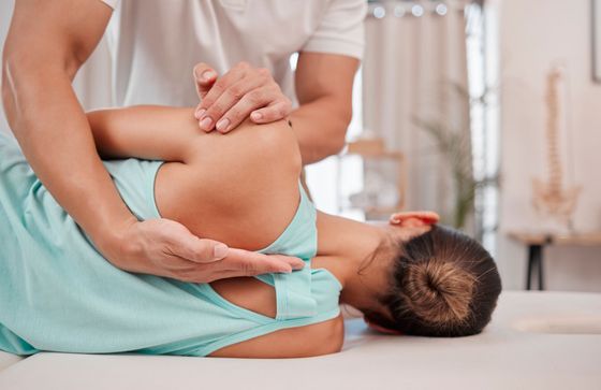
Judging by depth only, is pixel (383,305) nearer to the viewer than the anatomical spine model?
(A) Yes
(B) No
(A)
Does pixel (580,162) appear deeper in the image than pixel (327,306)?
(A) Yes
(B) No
(A)
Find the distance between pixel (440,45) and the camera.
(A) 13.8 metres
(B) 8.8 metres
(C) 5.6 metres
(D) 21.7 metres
(C)
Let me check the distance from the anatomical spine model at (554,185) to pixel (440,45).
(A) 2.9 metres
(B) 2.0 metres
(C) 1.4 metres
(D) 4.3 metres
(C)
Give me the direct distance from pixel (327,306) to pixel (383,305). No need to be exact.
0.2 metres
